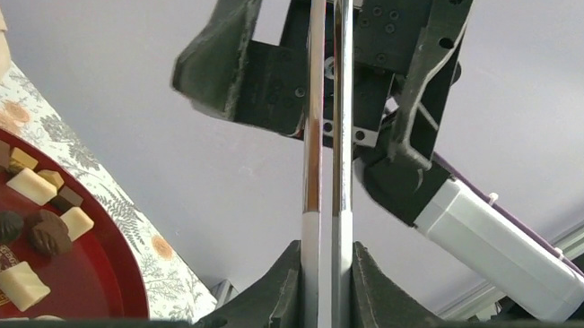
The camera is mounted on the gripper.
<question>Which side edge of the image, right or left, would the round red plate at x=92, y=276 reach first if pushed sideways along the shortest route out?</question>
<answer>Left.</answer>
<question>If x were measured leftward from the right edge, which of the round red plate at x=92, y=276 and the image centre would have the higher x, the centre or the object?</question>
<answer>The object.</answer>
